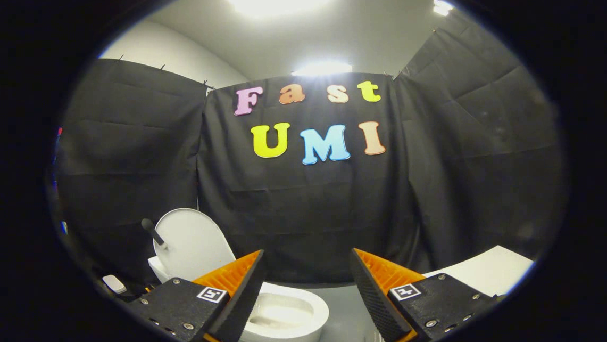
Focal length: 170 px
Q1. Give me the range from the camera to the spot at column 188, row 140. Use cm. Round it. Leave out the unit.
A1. 124

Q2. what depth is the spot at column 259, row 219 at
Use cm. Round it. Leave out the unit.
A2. 124

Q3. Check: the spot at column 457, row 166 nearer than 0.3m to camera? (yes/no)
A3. No.

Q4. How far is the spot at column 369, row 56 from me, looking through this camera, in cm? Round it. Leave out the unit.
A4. 224

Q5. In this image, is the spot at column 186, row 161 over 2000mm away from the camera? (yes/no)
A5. No.

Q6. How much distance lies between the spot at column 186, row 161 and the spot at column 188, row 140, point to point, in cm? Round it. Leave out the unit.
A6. 21

